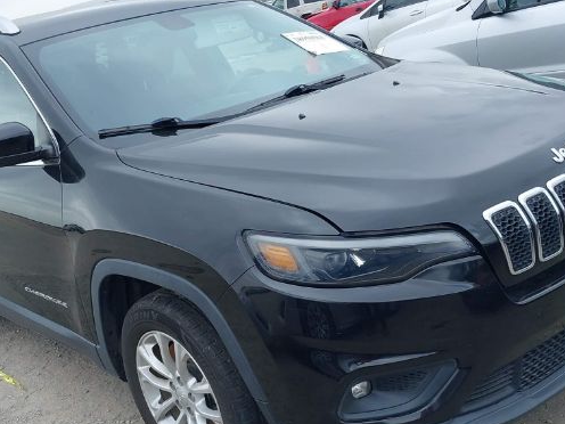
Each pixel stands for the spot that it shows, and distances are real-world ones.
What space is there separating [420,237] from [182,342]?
89cm

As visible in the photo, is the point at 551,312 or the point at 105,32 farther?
the point at 105,32

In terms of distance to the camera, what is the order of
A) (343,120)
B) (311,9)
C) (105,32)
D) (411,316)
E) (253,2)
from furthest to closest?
(311,9) > (253,2) > (105,32) > (343,120) > (411,316)

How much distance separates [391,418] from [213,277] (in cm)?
68

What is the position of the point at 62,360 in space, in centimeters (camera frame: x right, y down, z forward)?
(-121, 82, 431)

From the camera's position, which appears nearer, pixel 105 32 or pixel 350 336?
pixel 350 336

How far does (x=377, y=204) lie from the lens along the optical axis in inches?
90.9

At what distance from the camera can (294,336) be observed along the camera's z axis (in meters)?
2.28

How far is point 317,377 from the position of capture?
2.31 meters

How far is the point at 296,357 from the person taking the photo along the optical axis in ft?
7.55

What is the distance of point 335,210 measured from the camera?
232cm

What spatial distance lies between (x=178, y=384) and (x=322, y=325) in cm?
81

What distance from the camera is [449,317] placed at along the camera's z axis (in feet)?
7.40

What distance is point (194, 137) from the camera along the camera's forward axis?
2.93 meters

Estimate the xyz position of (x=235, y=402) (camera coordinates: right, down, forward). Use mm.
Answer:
(-152, 614, 2535)

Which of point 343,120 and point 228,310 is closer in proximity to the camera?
point 228,310

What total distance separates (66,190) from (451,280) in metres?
1.53

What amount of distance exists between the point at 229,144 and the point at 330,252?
705mm

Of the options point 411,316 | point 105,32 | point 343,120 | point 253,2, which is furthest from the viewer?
point 253,2

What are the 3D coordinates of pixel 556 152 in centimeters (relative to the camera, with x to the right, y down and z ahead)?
(88, -19, 259)

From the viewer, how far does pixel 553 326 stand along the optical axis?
8.05 feet

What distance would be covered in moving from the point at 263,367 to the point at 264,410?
0.17 meters

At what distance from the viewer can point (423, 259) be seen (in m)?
2.26
